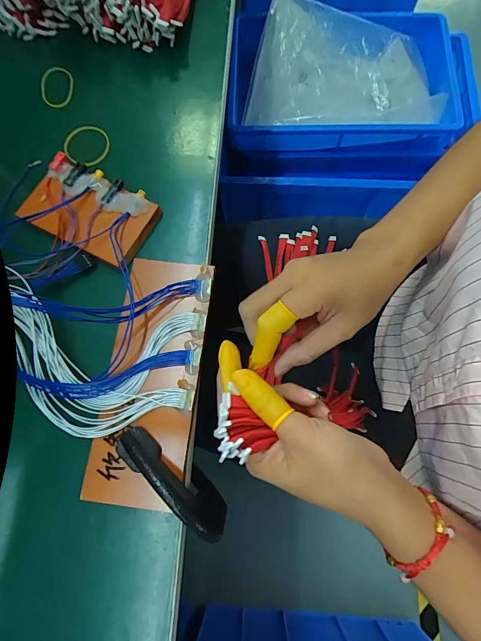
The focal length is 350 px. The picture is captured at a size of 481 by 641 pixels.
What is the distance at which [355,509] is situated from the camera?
0.230 m

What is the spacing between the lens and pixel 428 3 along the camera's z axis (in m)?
1.525

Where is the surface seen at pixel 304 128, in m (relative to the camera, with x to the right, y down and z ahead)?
(0.117, -0.352, 0.650)

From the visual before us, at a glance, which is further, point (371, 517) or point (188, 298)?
point (188, 298)

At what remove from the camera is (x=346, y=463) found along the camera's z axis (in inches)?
8.88

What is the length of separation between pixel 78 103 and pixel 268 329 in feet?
1.101

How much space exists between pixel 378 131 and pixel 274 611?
106.2 centimetres

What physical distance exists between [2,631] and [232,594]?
0.653m

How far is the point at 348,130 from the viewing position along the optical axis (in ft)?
2.130

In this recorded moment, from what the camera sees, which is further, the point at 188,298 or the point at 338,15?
the point at 338,15

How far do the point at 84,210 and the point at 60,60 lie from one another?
208 mm

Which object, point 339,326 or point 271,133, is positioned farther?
point 271,133

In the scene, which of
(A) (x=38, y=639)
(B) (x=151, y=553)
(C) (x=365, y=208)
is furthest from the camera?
(C) (x=365, y=208)

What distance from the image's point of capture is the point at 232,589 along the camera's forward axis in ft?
2.786

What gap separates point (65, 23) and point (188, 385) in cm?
45.3

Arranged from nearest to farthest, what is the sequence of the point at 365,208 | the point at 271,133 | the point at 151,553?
the point at 151,553, the point at 271,133, the point at 365,208

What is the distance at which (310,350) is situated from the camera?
28.0 cm

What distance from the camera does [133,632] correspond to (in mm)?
245

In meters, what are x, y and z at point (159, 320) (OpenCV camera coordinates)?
(-0.072, 0.000, 0.317)

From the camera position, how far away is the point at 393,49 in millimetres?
723

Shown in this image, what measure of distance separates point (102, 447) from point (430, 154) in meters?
0.779

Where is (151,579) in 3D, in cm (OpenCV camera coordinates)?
(-6.4, 18.6, 25.5)

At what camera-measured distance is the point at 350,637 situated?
0.746 meters
